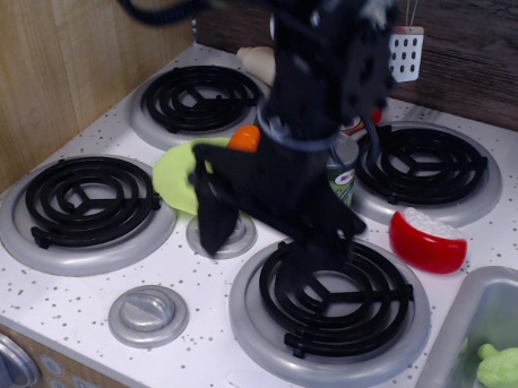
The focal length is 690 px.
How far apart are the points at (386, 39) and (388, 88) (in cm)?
3.7
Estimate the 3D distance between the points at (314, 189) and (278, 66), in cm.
7.7
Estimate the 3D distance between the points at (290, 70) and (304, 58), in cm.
0.9
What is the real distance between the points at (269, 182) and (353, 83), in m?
0.076
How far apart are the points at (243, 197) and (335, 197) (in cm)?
5.0
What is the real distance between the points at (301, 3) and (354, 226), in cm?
13.4
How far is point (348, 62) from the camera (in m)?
0.271
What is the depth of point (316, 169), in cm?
35.0
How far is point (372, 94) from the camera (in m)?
0.305
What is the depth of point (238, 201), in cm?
37.4
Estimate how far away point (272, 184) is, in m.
0.345
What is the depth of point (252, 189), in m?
0.353
